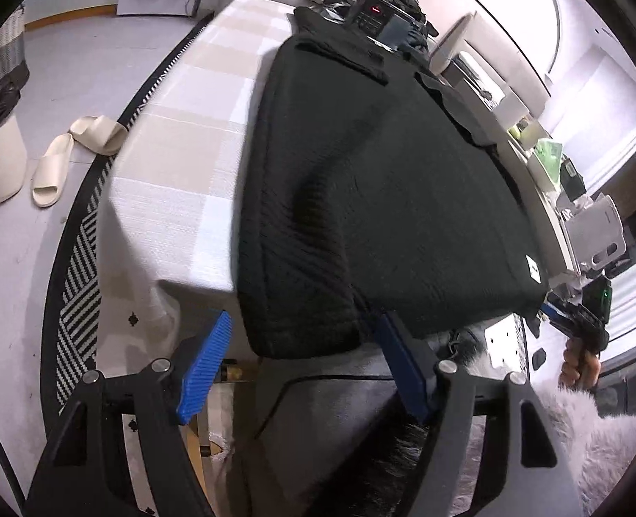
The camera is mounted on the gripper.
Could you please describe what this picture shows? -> The picture shows a wide-angle indoor view of a black textured garment spread on a cloth-covered table, with black gripper jaws bearing blue pads in the foreground and a person's hand holding a device at the right.
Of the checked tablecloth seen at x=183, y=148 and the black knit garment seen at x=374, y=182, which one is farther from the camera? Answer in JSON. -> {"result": "black knit garment"}
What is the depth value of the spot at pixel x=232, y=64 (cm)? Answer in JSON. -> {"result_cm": 20.7}
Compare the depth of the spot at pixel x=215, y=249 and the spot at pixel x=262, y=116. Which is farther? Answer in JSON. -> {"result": "spot at pixel x=262, y=116"}
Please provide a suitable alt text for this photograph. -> A dark garment lies on a table covered with a pale checked cloth, with gripper jaws in the foreground.
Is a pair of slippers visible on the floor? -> Yes, a pair is visible.
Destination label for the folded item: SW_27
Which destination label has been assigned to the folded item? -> The assigned destination label is SW_27.
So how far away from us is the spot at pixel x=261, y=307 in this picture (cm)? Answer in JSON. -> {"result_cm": 13.1}
